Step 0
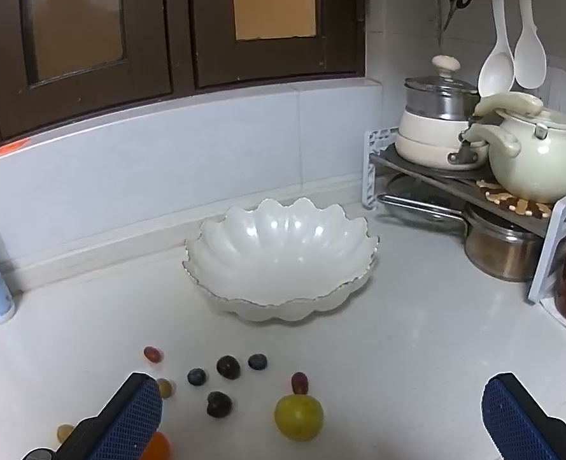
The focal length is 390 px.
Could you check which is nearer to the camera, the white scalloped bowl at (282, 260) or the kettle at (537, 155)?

the kettle

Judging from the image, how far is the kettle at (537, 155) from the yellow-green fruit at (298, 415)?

45.3 cm

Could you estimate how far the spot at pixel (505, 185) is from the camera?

52.1 cm

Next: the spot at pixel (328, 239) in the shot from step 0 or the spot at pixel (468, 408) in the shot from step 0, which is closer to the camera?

the spot at pixel (468, 408) in the shot from step 0

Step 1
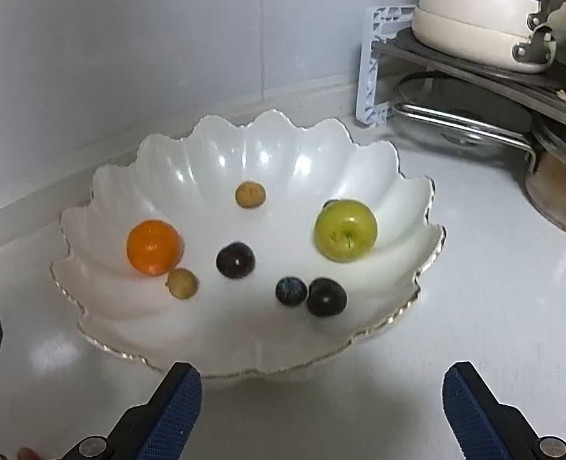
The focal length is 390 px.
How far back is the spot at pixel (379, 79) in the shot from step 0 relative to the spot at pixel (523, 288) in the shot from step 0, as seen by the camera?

22.2 cm

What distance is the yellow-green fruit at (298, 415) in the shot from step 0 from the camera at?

33.7 cm

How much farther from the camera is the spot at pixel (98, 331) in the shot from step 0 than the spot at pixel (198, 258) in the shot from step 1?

19.6 cm

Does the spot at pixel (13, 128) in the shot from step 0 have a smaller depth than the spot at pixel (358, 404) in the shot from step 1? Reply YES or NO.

NO

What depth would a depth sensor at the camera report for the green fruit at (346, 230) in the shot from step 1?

28.3 cm

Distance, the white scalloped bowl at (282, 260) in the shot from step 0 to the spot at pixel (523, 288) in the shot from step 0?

39.1 cm

